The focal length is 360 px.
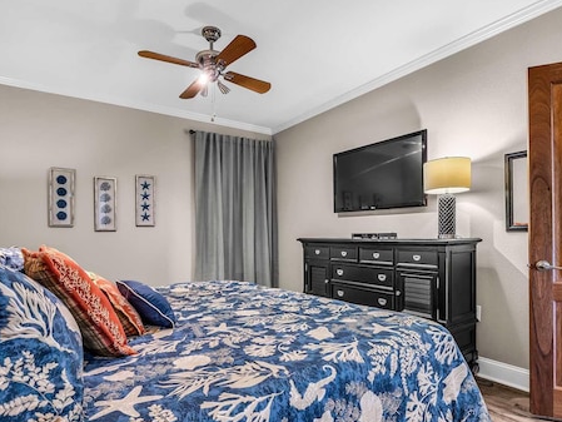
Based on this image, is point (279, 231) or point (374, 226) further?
point (279, 231)

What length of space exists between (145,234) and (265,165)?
1925mm

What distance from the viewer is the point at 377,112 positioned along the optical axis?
382 centimetres

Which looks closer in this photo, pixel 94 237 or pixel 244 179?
pixel 94 237

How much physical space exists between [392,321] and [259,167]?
3748 mm

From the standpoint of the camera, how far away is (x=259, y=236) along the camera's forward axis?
16.2 feet

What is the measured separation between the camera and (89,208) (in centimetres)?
379

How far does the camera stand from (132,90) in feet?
12.5

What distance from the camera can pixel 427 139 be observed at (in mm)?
3323

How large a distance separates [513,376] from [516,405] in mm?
336

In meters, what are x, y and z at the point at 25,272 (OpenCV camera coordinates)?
(-0.80, 0.19, 1.08)

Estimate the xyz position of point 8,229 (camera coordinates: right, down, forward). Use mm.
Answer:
(-2658, 183, 3375)

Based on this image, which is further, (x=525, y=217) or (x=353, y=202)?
(x=353, y=202)

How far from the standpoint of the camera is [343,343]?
1254mm

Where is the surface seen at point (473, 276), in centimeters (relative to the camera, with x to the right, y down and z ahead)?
(149, 51, 292)

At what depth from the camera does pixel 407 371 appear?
1260 millimetres

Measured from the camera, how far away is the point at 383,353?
1230 mm

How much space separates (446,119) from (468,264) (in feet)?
4.05

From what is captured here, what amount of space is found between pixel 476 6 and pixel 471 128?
0.86 m

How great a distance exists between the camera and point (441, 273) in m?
2.70

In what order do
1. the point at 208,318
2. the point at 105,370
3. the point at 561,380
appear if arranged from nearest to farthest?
the point at 105,370
the point at 208,318
the point at 561,380

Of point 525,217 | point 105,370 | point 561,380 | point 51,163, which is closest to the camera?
point 105,370

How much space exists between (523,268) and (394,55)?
200cm
